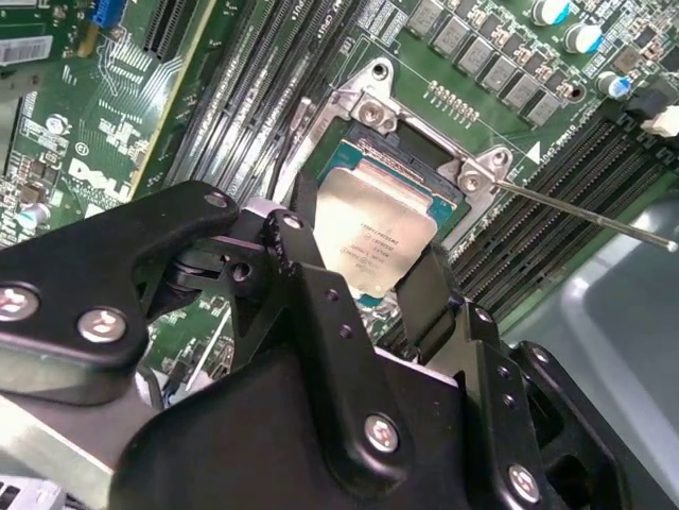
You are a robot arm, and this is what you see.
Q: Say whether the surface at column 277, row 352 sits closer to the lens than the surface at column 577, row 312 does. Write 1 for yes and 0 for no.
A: 1
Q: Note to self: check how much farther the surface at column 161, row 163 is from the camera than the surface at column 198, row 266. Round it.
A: 5 cm
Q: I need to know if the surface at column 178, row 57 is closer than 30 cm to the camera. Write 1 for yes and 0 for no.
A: 1
